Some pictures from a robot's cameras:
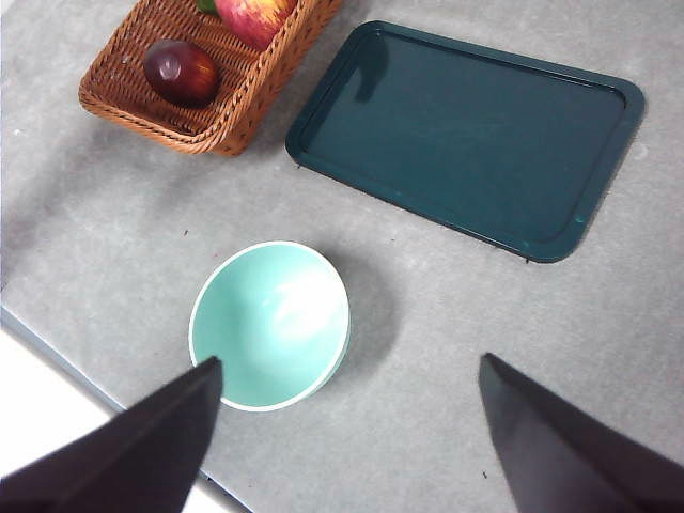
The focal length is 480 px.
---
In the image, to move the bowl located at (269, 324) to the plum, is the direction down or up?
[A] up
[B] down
[A]
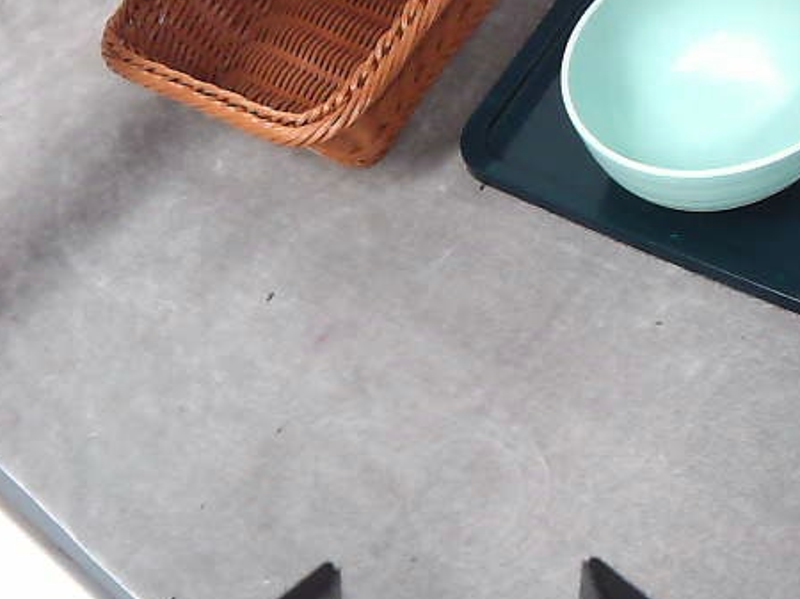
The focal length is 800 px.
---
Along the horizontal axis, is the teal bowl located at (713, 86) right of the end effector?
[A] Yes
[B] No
[A]
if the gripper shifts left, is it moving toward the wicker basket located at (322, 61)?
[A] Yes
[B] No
[A]
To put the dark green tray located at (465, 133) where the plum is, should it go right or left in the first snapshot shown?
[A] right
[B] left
[B]
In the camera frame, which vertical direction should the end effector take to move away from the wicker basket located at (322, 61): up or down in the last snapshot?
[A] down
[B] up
[A]
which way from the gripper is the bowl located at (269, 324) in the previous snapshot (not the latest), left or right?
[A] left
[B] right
[A]
